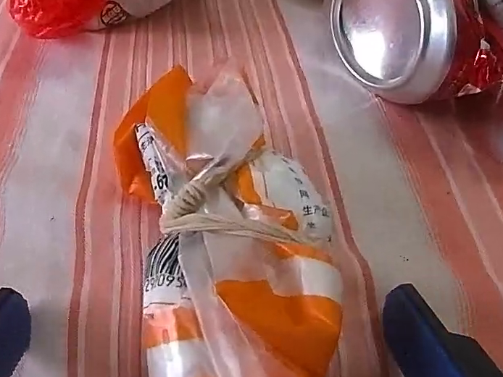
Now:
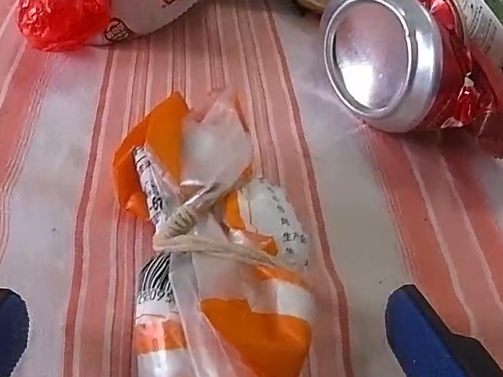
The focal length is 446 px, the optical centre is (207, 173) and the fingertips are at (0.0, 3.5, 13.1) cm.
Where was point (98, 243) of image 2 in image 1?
[101, 231]
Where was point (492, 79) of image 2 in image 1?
out of view
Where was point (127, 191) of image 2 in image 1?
[129, 173]
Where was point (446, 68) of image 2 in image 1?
[460, 32]
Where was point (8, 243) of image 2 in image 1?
[4, 236]
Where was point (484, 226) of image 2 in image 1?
out of view
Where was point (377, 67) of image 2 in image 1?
[388, 36]
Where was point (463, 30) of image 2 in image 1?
out of view
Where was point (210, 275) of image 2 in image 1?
[225, 255]
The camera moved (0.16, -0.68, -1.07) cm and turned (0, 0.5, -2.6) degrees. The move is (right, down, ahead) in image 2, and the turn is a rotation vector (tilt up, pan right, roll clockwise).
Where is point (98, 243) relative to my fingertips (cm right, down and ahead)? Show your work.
Match in image 1: (101, 231)
Lens distortion: small
Corrected for the turn = (101, 231) rotated by (0, -0.5, 2.6) degrees = (94, 226)
Disparity in y = 226 − 243 = -17 px
Pixels from centre = 226 − 173 = 53 px
Depth = (focal length × move down − pixels from centre × move ahead) ÷ disparity = (446 × (-0.68) − 53 × (-1.07)) ÷ (-17) = (-303.28 − (-56.71)) ÷ (-17) = -246.57 ÷ (-17) = 14.5 cm
Right of the camera = (x − centre x) × depth ÷ focal length = (98 − 207) × 14.5 ÷ 446 = -3.5 cm
Down from the camera = (y − centre y) × depth ÷ focal length = (243 − 173) × 14.5 ÷ 446 = 2.3 cm
Offset = (right, down, depth) − fingertips = (-3.5, 2.3, 14.5) − (0.0, 3.5, 13.1) = (-3.5, -1.2, 1.4) cm
Would the fingertips close on that exact spot? no
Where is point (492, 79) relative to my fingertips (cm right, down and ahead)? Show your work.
Match in image 1: out of view, so can't triangulate
Depth ≈ 16.0 cm
Right of the camera ≈ 12.3 cm
Down from the camera ≈ -4.1 cm
Offset = (right, down, depth) − fingertips = (12.3, -4.1, 16.0) − (0.0, 3.5, 13.1) = (12.3, -7.6, 2.9) cm
Would the fingertips close on that exact spot? no
